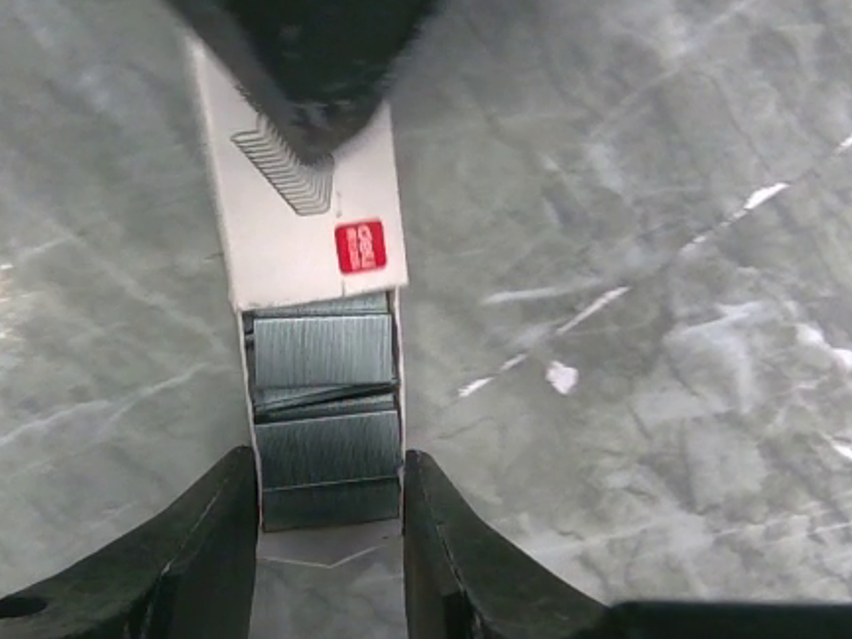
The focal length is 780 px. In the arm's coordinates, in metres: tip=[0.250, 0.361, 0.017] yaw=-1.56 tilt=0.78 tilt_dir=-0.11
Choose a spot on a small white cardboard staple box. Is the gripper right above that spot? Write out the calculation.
Small white cardboard staple box: pixel (309, 232)
Where the gripper would land: (329, 471)
Error right in the image: about -0.005 m
Error up in the image: about 0.044 m
Image right, in the arm's axes = (cos(yaw), sin(yaw)) = (cos(-1.56), sin(-1.56)) = (0.011, -1.000)
Image up, in the arm's axes = (-sin(yaw), cos(yaw)) = (1.000, 0.011)
Move = error right * image right + error up * image up = -0.005 * (0.011, -1.000) + 0.044 * (1.000, 0.011) = (0.044, 0.005) m
Goal = tip + move = (0.250, 0.361) + (0.044, 0.005) = (0.294, 0.366) m
Length of the move = sqrt(0.044^2 + 0.005^2) = 0.044 m
Lined up (within 0.02 m)? 0.044 >= 0.02, so no
